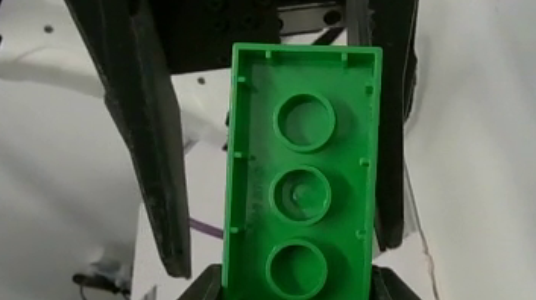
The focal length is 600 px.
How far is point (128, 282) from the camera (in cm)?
136.5
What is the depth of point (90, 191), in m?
1.147
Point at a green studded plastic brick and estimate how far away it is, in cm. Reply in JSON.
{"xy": [304, 100], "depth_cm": 13.2}
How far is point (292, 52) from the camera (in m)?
0.130
